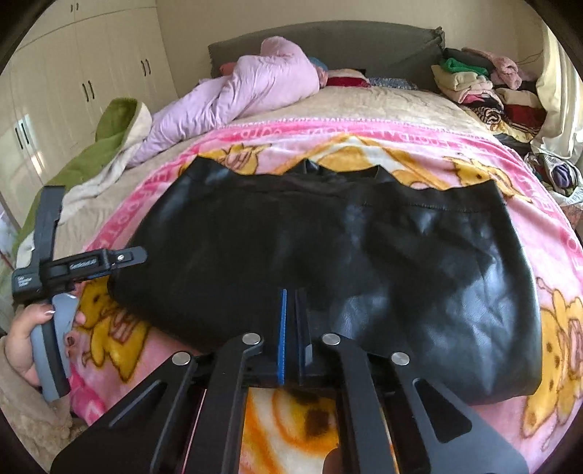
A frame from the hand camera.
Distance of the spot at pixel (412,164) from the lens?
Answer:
36.4 cm
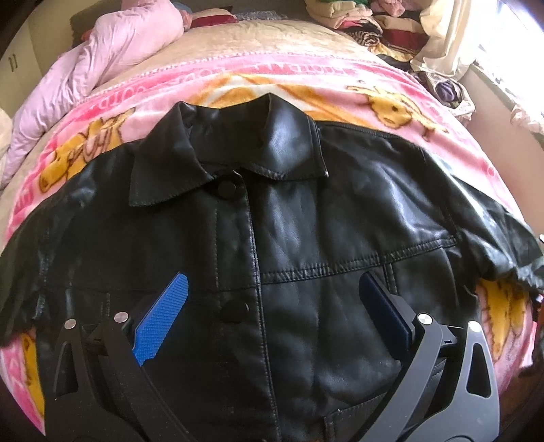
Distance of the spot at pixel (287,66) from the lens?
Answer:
36.9 cm
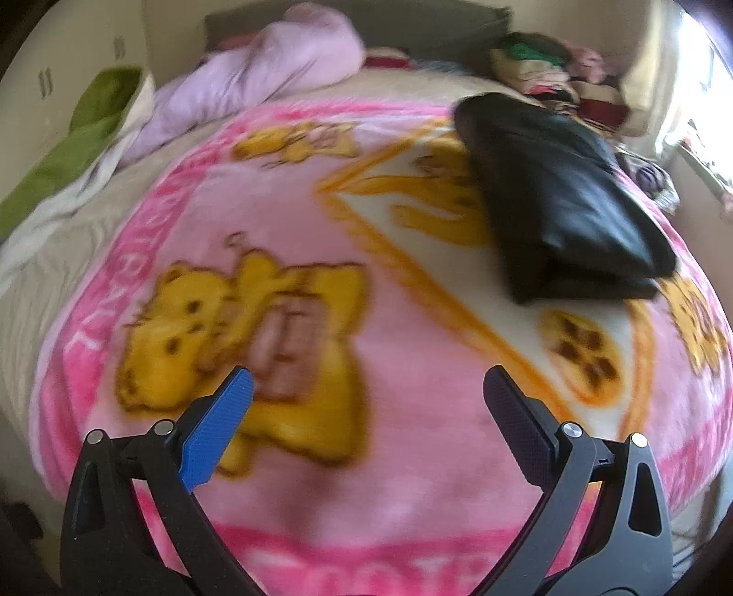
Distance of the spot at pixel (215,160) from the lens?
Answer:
36.4 cm
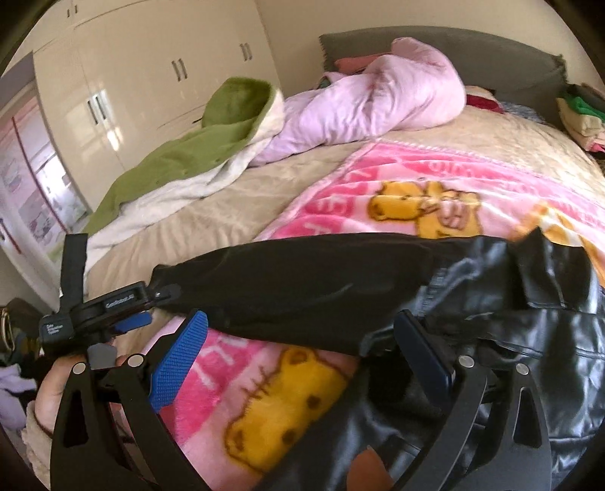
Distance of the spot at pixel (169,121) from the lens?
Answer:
153.9 cm
